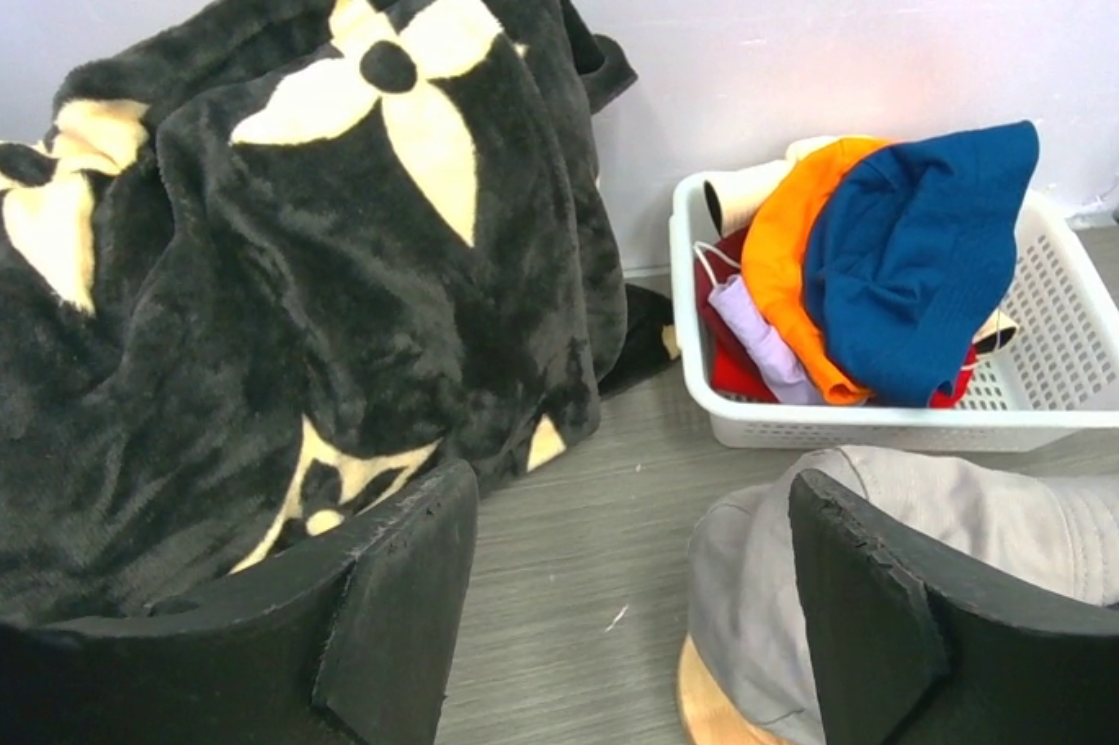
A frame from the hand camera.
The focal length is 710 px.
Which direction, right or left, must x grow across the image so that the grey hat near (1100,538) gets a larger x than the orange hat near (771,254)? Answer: Right
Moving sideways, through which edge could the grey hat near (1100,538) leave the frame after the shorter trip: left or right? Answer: Right
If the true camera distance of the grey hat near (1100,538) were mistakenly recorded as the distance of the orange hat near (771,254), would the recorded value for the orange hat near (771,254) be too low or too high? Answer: Too low
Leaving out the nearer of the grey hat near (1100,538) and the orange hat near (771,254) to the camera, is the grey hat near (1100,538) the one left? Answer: No
